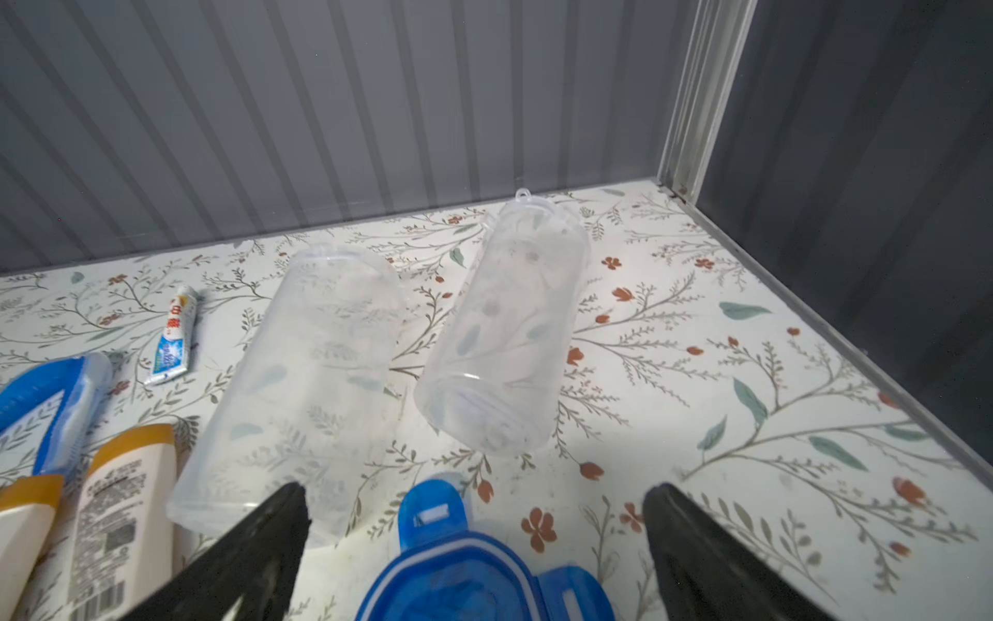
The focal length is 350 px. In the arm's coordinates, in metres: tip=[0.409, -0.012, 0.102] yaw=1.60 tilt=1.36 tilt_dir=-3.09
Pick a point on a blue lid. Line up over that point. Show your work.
Blue lid: at (456, 576)
Spot straight below the gripper: (499, 599)
Error right in the picture ≈ -0.019 m
Error up in the picture ≈ 0.009 m
Picture right, in the arm's axes = (cos(yaw), sin(yaw)) = (cos(1.60), sin(1.60)) = (-0.029, 1.000)
Picture up, in the arm's axes = (-sin(yaw), cos(yaw)) = (-1.000, -0.029)
Move = error right · picture right + error up · picture up = -0.019 · (-0.029, 1.000) + 0.009 · (-1.000, -0.029) = (-0.008, -0.019) m
Target = tip + move = (0.409, -0.012) + (-0.008, -0.019) = (0.401, -0.031) m
Length of the move = √((-0.008)² + (-0.019)²) = 0.021 m
Lined up already (within 0.02 m)? 0.021 ≥ 0.02, so no
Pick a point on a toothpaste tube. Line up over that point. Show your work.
Toothpaste tube: at (170, 365)
Spot straight below the gripper: (499, 599)
Error right in the picture ≈ -0.241 m
Error up in the picture ≈ 0.132 m
Picture right, in the arm's axes = (cos(yaw), sin(yaw)) = (cos(1.60), sin(1.60)) = (-0.029, 1.000)
Picture up, in the arm's axes = (-sin(yaw), cos(yaw)) = (-1.000, -0.029)
Move = error right · picture right + error up · picture up = -0.241 · (-0.029, 1.000) + 0.132 · (-1.000, -0.029) = (-0.125, -0.245) m
Target = tip + move = (0.409, -0.012) + (-0.125, -0.245) = (0.284, -0.257) m
Length of the move = √((-0.125)² + (-0.245)²) = 0.275 m
Lined up already (within 0.02 m)? 0.275 ≥ 0.02, so no
